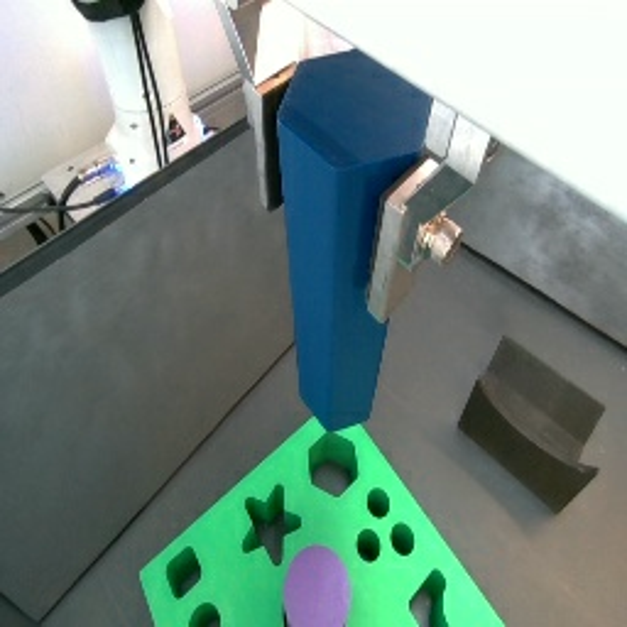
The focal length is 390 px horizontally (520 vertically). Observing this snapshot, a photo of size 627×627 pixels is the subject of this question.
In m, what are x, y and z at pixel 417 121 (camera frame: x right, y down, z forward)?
(0.037, -0.048, 0.126)

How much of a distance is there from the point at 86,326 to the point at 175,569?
0.197m

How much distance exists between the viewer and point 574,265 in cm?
53.5

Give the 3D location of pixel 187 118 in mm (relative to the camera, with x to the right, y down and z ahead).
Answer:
(-185, -231, 595)

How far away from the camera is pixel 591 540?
0.390 metres

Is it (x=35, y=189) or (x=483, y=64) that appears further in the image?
(x=35, y=189)

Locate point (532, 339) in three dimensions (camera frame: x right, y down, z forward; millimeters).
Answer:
(311, 24, 522)

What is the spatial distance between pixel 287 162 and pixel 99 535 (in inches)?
15.06

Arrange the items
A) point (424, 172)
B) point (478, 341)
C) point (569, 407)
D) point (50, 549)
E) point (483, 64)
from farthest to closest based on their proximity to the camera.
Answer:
point (478, 341), point (569, 407), point (50, 549), point (424, 172), point (483, 64)

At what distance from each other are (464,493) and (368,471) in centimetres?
12.1

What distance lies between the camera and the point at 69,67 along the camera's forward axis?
0.704 meters

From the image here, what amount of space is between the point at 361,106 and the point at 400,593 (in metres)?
0.308

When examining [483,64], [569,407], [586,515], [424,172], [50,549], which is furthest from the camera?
[569,407]

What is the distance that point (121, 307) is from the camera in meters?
0.401

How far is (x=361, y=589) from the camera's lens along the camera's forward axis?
32.6 cm

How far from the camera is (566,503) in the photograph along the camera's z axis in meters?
0.389

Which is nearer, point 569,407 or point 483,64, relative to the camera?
point 483,64

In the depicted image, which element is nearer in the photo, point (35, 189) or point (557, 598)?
point (557, 598)

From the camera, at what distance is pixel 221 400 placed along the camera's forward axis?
0.459m

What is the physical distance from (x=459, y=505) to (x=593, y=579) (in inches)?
5.09

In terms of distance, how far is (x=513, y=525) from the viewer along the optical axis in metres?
0.399

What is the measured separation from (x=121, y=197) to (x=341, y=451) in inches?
12.70

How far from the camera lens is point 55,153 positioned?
73.4 centimetres
